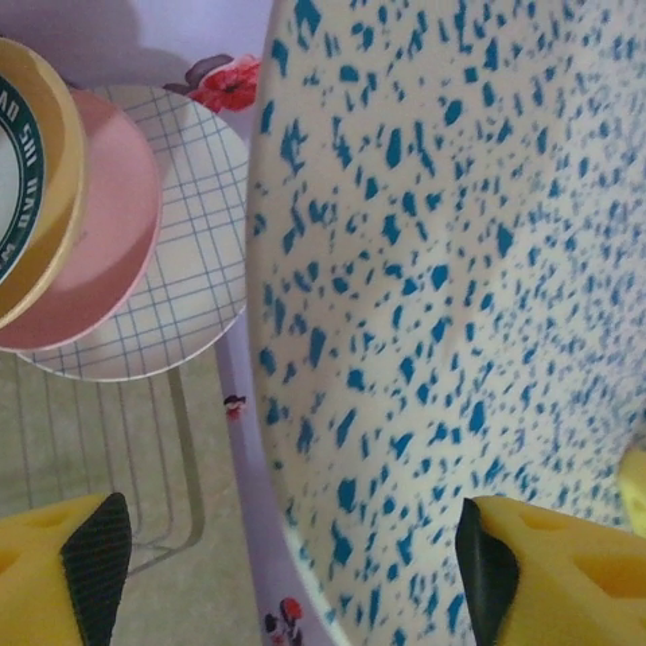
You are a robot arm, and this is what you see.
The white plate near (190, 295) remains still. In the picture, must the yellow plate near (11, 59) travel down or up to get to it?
down
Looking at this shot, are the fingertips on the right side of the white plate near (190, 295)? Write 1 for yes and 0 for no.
1
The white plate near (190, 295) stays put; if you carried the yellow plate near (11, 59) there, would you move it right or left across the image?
right
